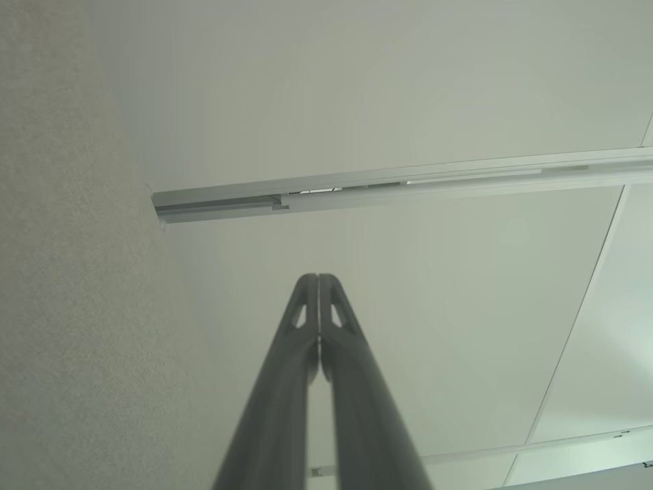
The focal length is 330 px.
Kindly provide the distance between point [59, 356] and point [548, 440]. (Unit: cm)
129.0
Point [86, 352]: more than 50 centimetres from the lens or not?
nope
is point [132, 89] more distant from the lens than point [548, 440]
nope
